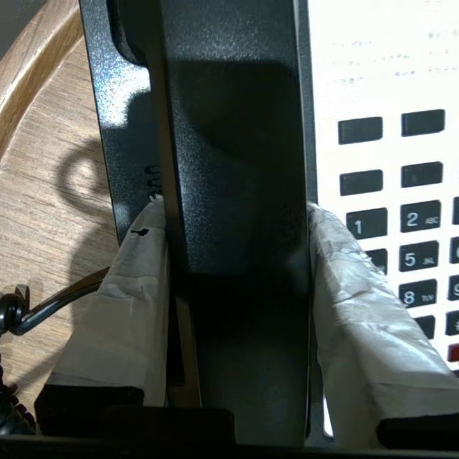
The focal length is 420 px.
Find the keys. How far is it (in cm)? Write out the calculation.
Pixel: (426, 224)
Opposite edges: (400, 219), (440, 213)
Size in pixels = sqrt((440 - 400)^2 + (219 - 213)^2) = 40 px
Real size ≈ 1.5 cm
Depth = focal length * real size / size in pixels = 420 * 1.5 / 40 = 15.8 cm
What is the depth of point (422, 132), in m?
0.146
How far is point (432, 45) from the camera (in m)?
0.141
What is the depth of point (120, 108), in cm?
11.3
